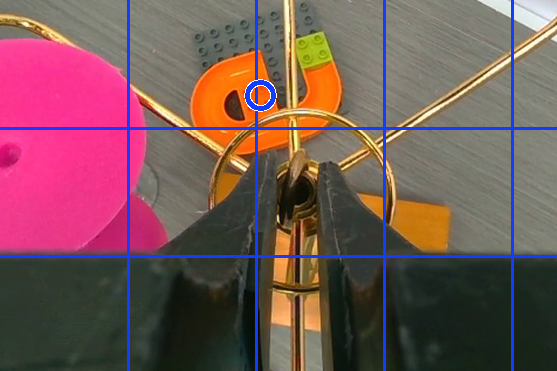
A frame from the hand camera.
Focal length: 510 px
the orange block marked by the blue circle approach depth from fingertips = 234 mm.
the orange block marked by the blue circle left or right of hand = Left.
